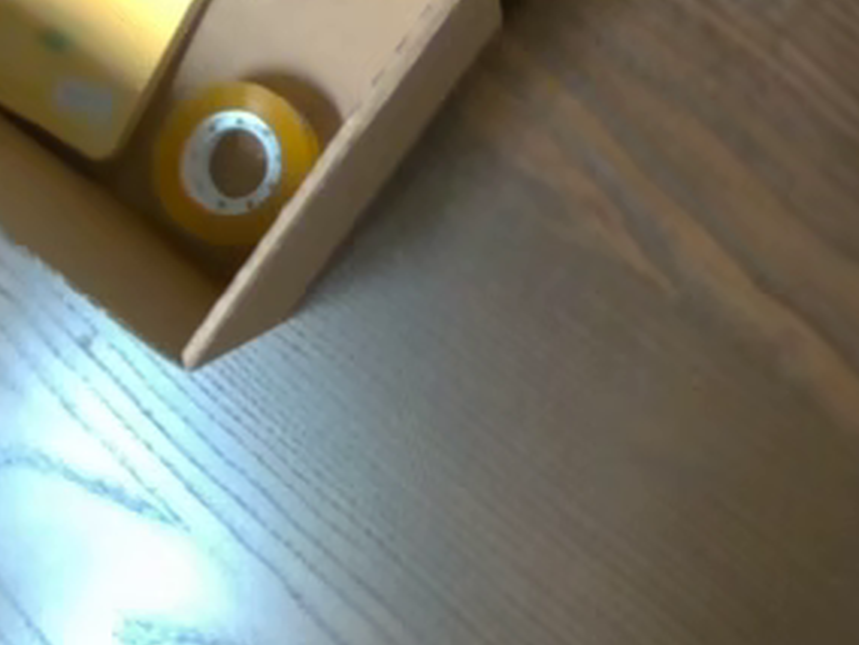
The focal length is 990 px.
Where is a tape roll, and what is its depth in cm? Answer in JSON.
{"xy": [237, 110], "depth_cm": 33.5}
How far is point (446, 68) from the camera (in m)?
0.295
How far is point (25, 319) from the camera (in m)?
0.370
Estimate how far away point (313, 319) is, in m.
0.354
